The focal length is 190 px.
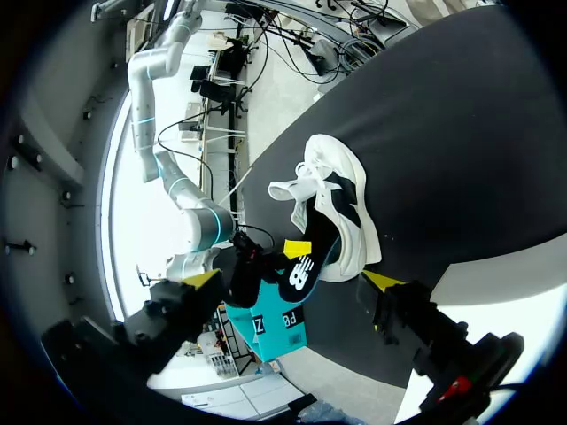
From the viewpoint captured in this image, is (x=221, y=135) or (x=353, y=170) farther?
(x=221, y=135)

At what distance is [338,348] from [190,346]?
3569 mm

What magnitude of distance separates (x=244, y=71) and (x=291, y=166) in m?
4.275

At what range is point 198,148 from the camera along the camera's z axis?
3.146 meters

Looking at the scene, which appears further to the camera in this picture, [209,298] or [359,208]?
[359,208]

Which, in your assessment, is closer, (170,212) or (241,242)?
(241,242)

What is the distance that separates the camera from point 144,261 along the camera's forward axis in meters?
2.325

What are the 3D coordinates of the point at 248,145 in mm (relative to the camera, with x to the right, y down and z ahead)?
(-649, -1035, 2922)

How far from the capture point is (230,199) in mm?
3426

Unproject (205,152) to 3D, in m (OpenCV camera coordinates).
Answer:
(-1.338, -0.908, 2.754)

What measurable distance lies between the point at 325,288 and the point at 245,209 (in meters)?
0.562

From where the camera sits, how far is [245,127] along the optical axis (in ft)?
9.987

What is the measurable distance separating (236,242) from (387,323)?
0.258m

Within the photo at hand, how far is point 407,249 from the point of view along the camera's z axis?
0.833ft

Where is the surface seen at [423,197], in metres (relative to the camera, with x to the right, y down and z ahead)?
(0.206, -0.017, 0.230)

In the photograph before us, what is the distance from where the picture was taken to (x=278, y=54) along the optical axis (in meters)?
2.070

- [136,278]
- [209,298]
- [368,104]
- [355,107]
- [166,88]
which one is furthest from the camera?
[166,88]

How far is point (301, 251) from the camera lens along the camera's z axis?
0.269 m

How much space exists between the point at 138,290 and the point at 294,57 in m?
4.165

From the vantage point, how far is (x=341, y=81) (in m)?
0.347

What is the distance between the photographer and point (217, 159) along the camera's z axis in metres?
3.388

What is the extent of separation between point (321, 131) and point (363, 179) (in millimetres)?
177

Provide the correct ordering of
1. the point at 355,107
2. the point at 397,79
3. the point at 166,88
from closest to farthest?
the point at 397,79 < the point at 355,107 < the point at 166,88
